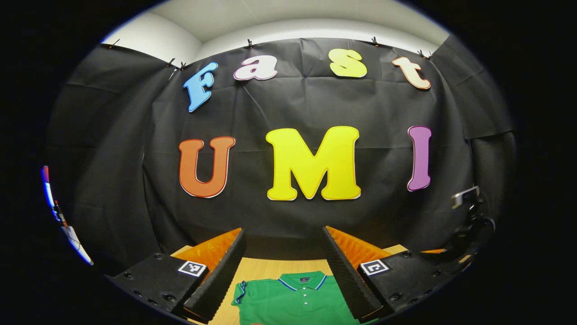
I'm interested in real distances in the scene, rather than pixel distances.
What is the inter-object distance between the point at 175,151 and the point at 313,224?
0.682m

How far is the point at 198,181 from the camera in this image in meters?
0.499

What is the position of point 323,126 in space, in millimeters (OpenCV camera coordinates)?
(121, -145, 465)

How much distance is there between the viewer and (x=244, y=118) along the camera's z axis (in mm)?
504

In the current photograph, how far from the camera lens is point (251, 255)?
1.538 feet

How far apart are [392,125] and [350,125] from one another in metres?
0.184

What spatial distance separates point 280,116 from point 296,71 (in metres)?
0.264

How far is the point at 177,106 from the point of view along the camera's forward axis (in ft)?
1.721

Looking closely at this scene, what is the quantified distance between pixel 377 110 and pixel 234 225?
0.740m

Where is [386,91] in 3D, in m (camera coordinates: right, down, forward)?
(0.427, -0.355, 0.435)

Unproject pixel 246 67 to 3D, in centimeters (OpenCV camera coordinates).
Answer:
(-19.0, -50.7, 50.9)

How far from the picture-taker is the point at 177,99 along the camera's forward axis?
0.525 m

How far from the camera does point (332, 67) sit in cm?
46.9

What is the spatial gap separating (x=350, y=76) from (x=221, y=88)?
56.5 cm

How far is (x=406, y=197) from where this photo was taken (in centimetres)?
41.0

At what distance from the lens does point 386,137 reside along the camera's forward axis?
1.407 ft

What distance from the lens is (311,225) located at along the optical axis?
17.90 inches

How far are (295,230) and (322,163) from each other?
279 mm
